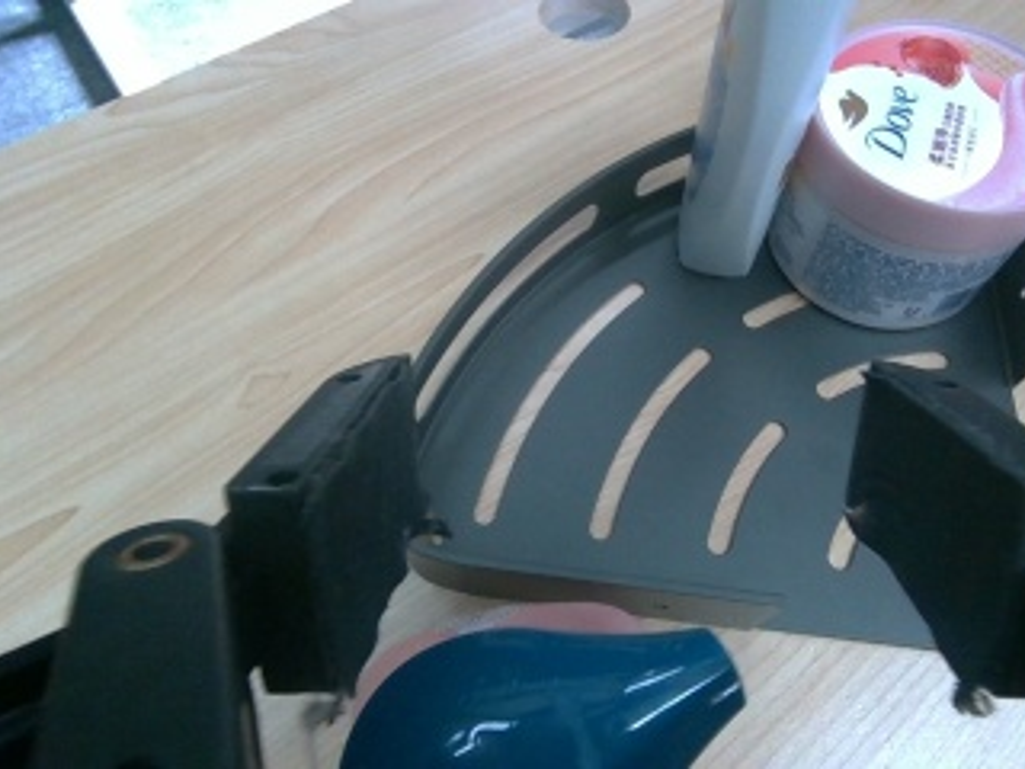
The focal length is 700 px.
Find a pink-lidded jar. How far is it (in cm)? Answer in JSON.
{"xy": [943, 155], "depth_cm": 22.8}
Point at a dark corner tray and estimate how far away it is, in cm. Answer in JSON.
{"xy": [584, 267], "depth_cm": 29.0}
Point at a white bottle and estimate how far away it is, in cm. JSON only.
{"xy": [779, 40], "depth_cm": 18.6}
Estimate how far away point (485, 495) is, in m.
0.244
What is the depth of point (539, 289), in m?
0.282
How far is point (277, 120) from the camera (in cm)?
33.4
